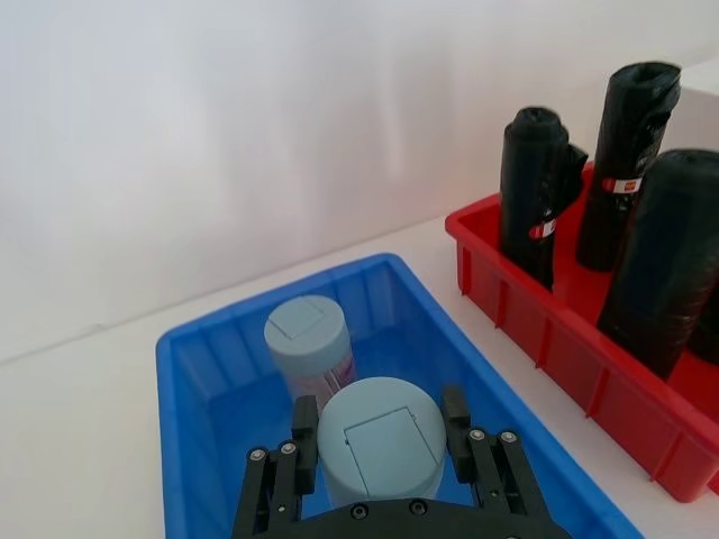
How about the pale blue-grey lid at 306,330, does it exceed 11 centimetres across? no
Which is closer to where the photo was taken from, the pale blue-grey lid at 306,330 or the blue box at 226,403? the pale blue-grey lid
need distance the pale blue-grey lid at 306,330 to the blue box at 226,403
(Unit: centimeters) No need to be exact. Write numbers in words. eleven centimetres
